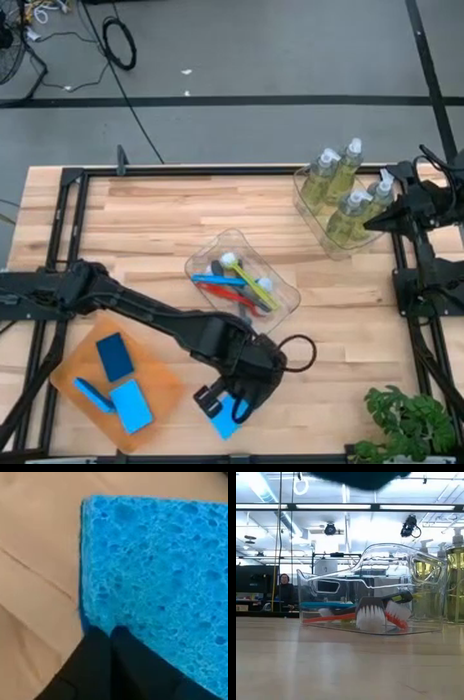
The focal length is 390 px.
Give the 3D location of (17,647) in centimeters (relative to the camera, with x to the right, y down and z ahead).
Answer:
(-5.7, 3.6, 22.7)

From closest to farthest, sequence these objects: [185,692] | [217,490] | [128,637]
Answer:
[185,692] → [128,637] → [217,490]

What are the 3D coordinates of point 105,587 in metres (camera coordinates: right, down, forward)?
(-0.003, 0.000, 0.109)

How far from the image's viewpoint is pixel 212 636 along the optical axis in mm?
118

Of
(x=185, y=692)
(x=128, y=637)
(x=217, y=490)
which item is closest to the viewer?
(x=185, y=692)

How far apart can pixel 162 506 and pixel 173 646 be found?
40 mm

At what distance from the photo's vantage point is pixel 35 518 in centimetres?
23.0

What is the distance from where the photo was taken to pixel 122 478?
0.24 metres

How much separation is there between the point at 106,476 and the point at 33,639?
107 mm

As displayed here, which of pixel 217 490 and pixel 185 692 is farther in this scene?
pixel 217 490

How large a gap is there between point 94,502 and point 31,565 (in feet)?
0.42

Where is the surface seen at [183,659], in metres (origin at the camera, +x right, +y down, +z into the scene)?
(0.020, 0.021, 0.116)

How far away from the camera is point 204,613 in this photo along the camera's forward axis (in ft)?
0.38

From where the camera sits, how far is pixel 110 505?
0.358 feet

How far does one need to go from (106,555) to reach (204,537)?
1.14 inches

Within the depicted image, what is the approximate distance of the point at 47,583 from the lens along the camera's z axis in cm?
23.0

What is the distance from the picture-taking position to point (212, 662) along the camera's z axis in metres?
0.12

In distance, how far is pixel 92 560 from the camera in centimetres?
10.8

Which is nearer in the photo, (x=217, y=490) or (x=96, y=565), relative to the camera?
(x=96, y=565)

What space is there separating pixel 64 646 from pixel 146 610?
0.417 feet

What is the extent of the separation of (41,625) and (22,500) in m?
0.08

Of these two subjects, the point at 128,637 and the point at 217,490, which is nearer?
the point at 128,637

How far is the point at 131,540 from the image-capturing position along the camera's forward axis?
4.35 inches
